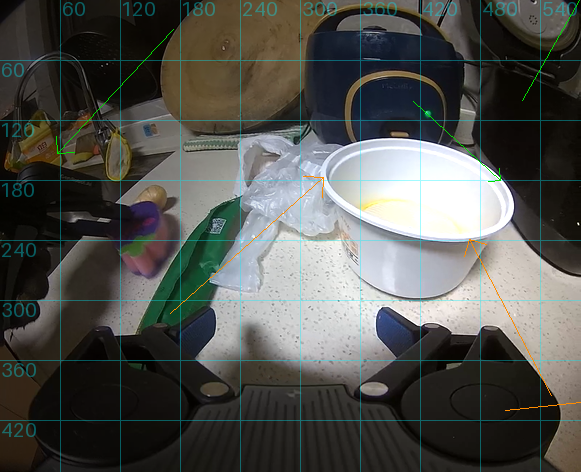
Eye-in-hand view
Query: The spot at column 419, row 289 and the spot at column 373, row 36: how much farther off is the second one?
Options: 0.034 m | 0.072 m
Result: 0.034 m
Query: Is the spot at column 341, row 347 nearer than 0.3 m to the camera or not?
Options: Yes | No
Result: Yes
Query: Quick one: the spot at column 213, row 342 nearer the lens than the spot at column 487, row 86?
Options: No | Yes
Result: Yes
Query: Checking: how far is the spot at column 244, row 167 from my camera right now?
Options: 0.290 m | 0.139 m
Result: 0.290 m
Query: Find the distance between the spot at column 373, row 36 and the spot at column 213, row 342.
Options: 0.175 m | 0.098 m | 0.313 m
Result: 0.313 m
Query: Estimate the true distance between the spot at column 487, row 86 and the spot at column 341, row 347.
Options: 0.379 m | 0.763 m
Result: 0.379 m
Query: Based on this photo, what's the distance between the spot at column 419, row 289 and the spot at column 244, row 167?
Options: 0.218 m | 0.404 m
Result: 0.218 m
